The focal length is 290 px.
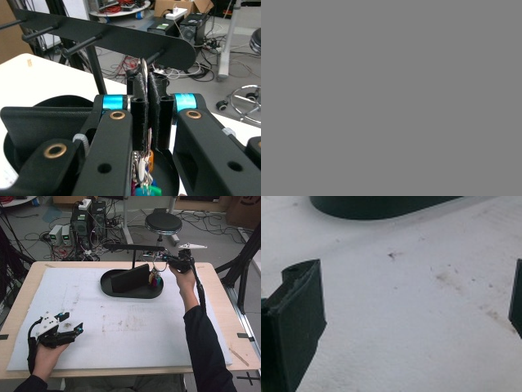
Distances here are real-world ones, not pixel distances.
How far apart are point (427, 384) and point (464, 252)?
14.0cm

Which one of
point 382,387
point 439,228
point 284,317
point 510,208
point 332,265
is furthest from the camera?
point 510,208

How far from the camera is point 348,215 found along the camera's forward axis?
0.305 m

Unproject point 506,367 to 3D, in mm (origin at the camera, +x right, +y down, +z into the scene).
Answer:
(69, 44, 175)

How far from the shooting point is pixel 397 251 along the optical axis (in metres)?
0.265

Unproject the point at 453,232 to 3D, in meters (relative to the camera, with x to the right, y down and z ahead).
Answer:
(0.063, -0.063, 0.288)

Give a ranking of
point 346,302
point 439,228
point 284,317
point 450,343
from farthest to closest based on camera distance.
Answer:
1. point 439,228
2. point 346,302
3. point 450,343
4. point 284,317

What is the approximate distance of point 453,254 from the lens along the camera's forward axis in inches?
10.23

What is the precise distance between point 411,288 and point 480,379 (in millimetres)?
87

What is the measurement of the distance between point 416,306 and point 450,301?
0.087 feet

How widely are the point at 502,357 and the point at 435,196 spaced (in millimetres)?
208

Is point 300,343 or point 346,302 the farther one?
point 346,302

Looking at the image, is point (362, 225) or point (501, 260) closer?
point (501, 260)

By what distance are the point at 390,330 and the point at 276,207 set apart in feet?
0.761

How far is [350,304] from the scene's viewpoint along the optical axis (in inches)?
8.46

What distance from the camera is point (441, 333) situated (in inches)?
7.64

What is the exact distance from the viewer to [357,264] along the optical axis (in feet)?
0.823

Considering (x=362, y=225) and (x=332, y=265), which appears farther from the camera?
(x=362, y=225)

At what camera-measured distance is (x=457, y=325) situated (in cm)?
19.9

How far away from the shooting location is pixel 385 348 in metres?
0.186

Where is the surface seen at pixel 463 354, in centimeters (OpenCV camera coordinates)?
(4.5, 3.7, 18.2)

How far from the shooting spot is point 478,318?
204 millimetres

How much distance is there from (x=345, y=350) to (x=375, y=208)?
0.555 feet
